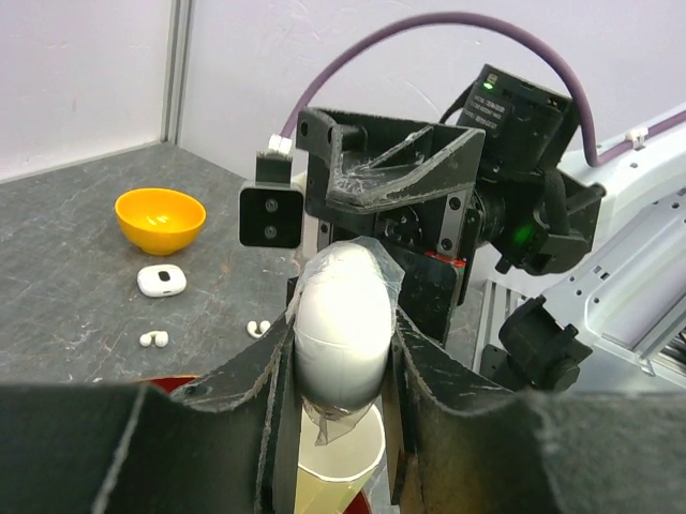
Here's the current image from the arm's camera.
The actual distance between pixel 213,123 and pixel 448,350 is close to 64.4 centimetres.
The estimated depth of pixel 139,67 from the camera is 76.4 centimetres.
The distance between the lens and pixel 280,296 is 58.0 centimetres.
